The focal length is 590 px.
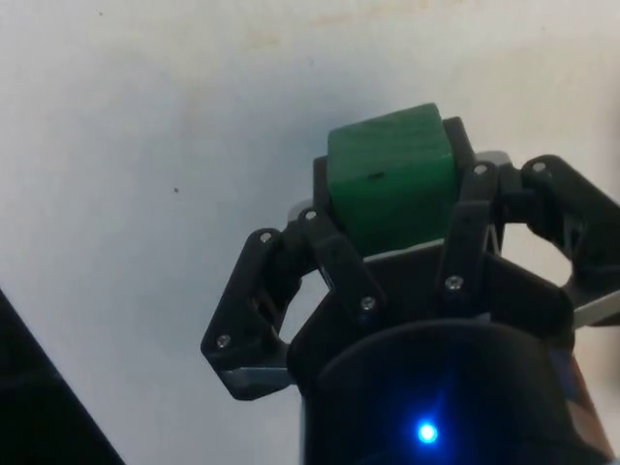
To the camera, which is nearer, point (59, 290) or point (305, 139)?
point (305, 139)

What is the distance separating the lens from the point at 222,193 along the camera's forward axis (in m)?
0.388

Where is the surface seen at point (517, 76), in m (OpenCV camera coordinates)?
(0.114, -0.093, 0.330)

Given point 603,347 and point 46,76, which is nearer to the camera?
point 46,76

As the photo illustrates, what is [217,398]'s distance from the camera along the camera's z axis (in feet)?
1.683

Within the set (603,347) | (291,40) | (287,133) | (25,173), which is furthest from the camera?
(603,347)

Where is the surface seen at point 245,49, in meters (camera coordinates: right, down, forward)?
(-0.037, -0.108, 0.330)

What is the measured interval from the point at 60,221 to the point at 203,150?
121 mm

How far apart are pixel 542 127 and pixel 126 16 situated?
24.3cm

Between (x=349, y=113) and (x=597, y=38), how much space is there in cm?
13.8

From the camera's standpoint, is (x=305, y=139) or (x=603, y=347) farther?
(x=603, y=347)

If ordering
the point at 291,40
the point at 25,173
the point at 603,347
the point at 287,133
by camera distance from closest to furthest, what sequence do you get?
1. the point at 291,40
2. the point at 287,133
3. the point at 25,173
4. the point at 603,347

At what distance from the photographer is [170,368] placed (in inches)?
19.45

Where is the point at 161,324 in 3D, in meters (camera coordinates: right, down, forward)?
(-0.118, 0.064, 0.464)

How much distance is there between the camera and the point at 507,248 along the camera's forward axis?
1.313ft

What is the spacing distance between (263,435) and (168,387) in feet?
0.326

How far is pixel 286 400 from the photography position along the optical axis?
509 mm

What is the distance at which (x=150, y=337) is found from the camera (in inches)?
18.65

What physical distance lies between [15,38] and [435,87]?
0.784 ft

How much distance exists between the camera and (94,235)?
0.416m

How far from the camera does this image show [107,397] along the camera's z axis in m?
0.523

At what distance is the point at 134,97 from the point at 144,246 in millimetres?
112

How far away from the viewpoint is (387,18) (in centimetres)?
31.6
